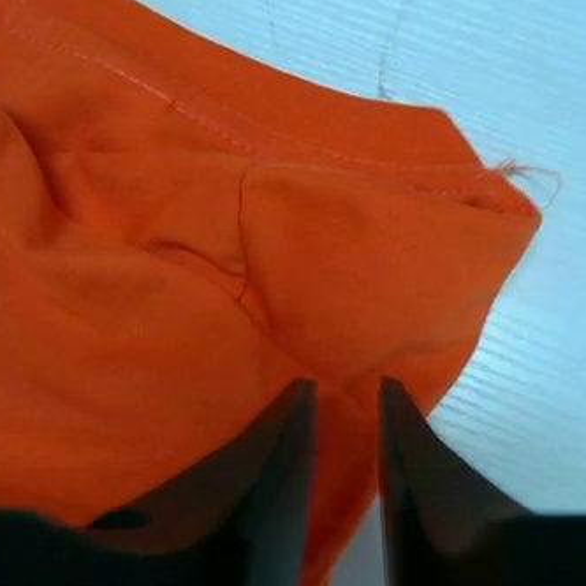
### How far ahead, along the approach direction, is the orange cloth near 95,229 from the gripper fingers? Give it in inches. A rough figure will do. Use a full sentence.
In the pointing direction, the distance still to close between the jaws and the orange cloth near 95,229 is 2 in.

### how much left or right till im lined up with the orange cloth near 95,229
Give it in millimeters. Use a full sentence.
The lateral shift required before the jaws line up with the orange cloth near 95,229 is 71 mm left.

